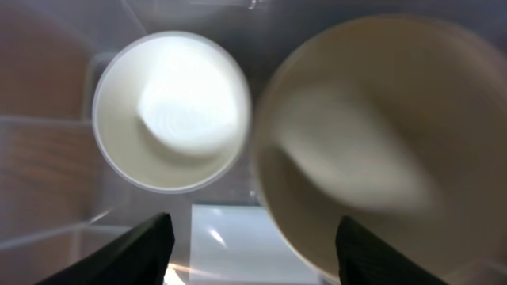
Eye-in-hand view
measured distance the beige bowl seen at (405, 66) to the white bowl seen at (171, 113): 184 mm
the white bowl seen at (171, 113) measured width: 122 mm
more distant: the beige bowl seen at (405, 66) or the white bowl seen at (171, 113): the white bowl
